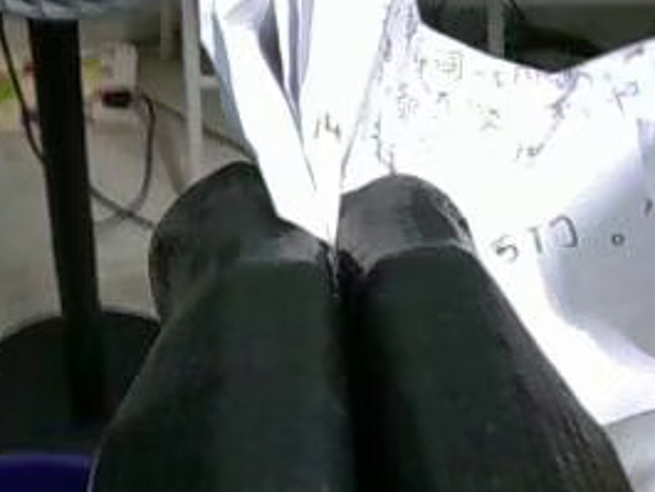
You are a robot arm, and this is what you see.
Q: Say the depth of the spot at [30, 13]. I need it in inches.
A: 21.4
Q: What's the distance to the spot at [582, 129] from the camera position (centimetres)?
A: 13.2
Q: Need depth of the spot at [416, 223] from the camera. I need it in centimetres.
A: 8.2
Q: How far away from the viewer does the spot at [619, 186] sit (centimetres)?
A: 13.1
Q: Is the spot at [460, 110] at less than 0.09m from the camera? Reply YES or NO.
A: NO
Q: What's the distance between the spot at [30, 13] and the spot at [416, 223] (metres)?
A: 0.508
